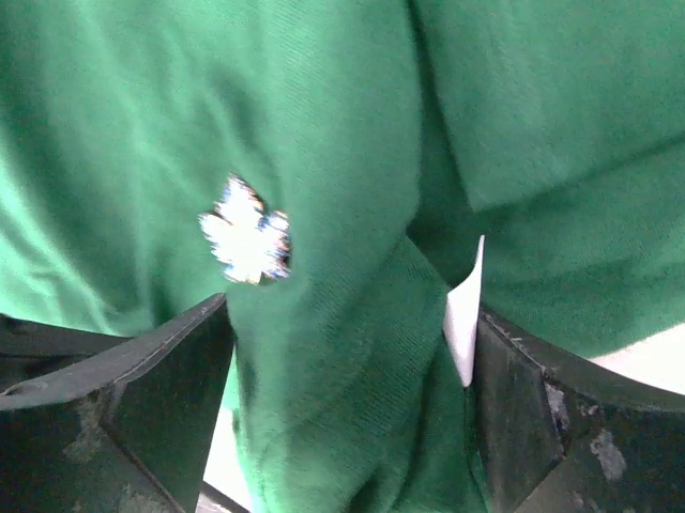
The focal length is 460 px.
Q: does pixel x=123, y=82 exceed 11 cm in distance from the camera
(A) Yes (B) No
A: A
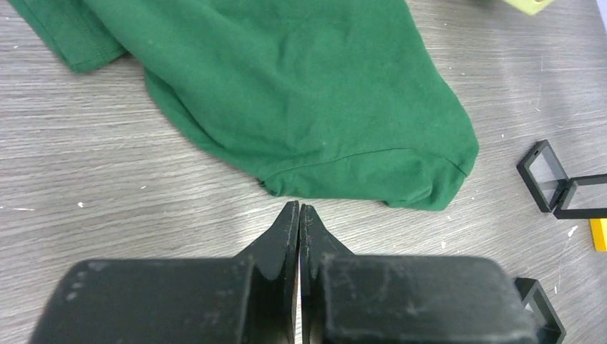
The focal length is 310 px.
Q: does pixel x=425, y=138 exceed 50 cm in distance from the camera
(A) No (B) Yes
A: A
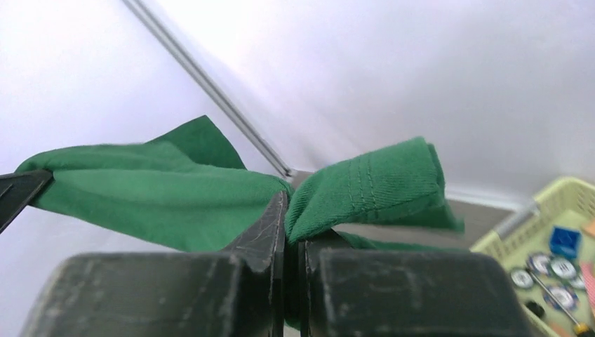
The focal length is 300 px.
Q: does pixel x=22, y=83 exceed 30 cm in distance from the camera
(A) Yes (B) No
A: A
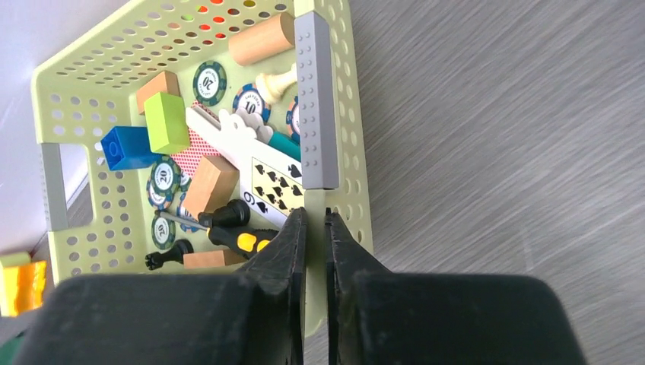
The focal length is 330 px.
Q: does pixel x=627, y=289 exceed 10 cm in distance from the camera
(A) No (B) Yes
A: B
